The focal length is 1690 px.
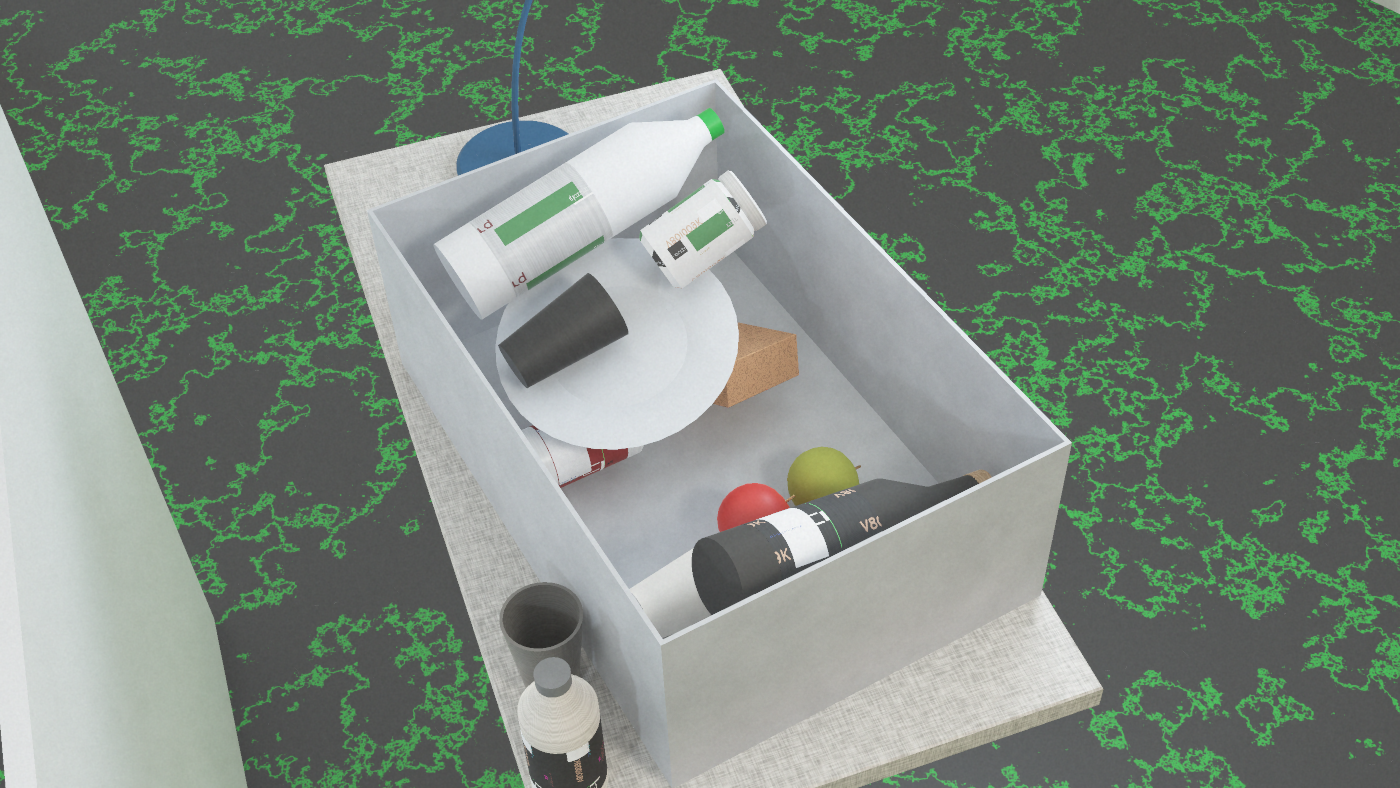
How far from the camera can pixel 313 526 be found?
8.883 ft

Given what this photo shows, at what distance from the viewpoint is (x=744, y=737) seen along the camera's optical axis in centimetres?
147.4

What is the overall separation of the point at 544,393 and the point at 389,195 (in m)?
0.489

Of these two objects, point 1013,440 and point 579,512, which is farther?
point 579,512

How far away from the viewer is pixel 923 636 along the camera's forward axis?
1525 mm

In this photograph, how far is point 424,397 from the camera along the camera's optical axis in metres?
1.787

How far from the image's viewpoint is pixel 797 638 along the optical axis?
1.409 m

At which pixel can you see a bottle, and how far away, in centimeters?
(808, 535), 141.5 centimeters

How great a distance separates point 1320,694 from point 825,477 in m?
1.194

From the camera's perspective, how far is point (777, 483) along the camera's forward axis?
5.557 ft

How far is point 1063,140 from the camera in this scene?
3309 millimetres

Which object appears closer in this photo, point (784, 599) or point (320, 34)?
point (784, 599)

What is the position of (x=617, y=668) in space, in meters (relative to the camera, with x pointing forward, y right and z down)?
(1.474, -0.072, 0.240)

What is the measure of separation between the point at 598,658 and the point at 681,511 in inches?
8.05

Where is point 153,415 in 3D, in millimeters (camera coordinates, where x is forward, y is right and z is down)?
(2882, -935, 37)

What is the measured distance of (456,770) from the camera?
239.9cm

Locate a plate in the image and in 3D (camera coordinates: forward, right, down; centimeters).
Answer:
(636, 367), at (166.4, -6.3, -2.6)

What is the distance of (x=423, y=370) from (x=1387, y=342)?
74.39 inches

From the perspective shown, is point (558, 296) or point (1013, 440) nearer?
point (1013, 440)
